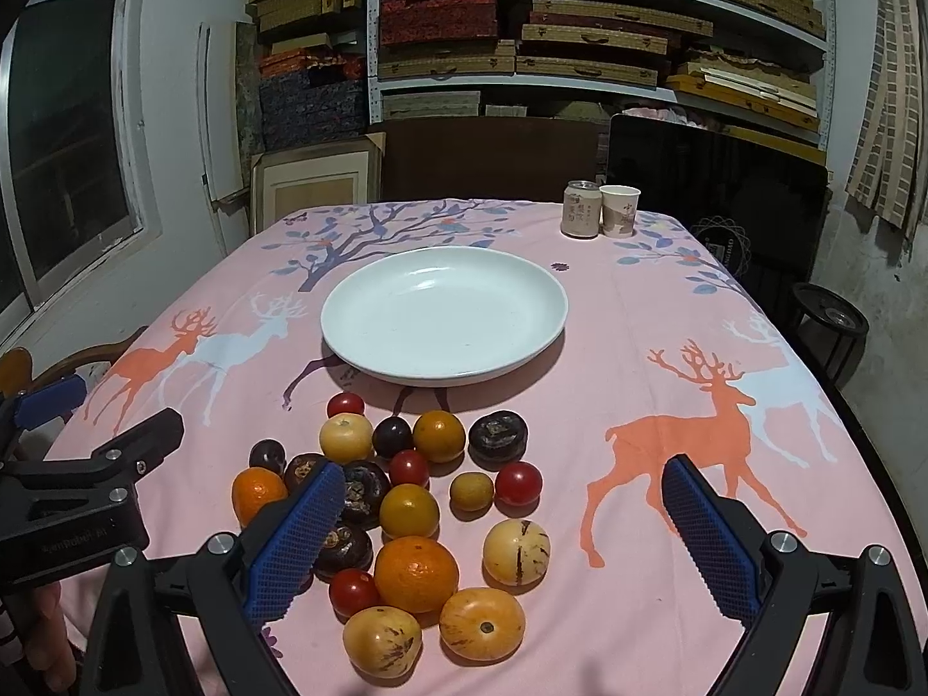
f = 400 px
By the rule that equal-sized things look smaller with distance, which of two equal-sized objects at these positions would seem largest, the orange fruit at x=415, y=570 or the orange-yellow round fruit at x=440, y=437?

the orange fruit

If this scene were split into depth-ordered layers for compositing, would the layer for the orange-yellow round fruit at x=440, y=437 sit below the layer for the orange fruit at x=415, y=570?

yes

